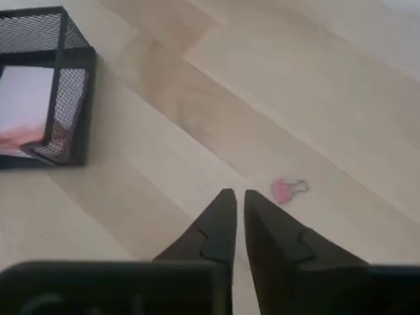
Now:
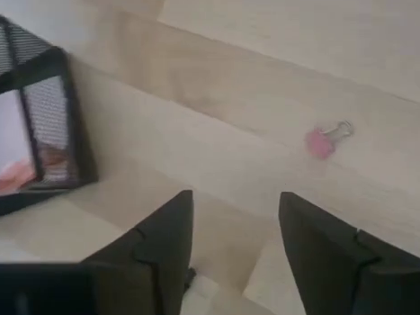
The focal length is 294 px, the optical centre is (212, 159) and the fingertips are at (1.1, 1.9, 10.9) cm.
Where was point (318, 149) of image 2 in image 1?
[279, 195]
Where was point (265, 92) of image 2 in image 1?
[250, 139]
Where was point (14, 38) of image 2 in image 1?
[68, 28]
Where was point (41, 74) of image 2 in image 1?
[73, 63]
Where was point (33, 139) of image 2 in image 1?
[52, 109]
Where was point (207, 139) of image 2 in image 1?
[192, 161]
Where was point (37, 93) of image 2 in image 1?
[67, 76]
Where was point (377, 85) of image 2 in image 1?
[334, 161]
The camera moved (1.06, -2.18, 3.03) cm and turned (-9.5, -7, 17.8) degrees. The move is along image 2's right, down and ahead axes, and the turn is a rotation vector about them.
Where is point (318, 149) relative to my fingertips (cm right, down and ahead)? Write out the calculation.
In image 1: (279, 195)
Lens distortion: small
With the camera's turn undone = (279, 195) rotated by (9.5, 7, -17.8) degrees = (318, 119)
Shift in y = 119 - 149 = -30 px
Pixels from centre = 119 - 159 = -40 px
Depth = (focal length * move down - pixels from centre * move ahead) / shift = (294 * (-2.18) - (-40) * 3.03) / (-30) = (-640.92 - (-121.2)) / (-30) = -519.72 / (-30) = 17.3 cm
Right of the camera = (x - centre x) * depth / focal length = (318 - 212) * 17.3 / 294 = 6.2 cm
Down from the camera = (y - centre y) * depth / focal length = (149 - 159) * 17.3 / 294 = -0.6 cm
Offset = (right, down, depth) - fingertips = (6.2, -0.6, 17.3) - (1.1, 1.9, 10.9) = (5.1, -2.5, 6.4) cm
Between the fingers? no
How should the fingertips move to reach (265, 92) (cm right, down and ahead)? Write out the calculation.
In image 1: (250, 139)
Lens distortion: small
With the camera's turn undone = (250, 139) rotated by (9.5, 7, -17.8) degrees = (272, 72)
Shift in y = 72 - 92 = -20 px
Pixels from centre = 72 - 159 = -87 px
Depth = (focal length * move down - pixels from centre * move ahead) / shift = (294 * (-2.18) - (-87) * 3.03) / (-20) = (-640.92 - (-263.61)) / (-20) = -377.31 / (-20) = 18.9 cm
Right of the camera = (x - centre x) * depth / focal length = (265 - 212) * 18.9 / 294 = 3.4 cm
Down from the camera = (y - centre y) * depth / focal length = (92 - 159) * 18.9 / 294 = -4.3 cm
Offset = (right, down, depth) - fingertips = (3.4, -4.3, 18.9) - (1.1, 1.9, 10.9) = (2.3, -6.2, 8.0) cm
Between the fingers? no
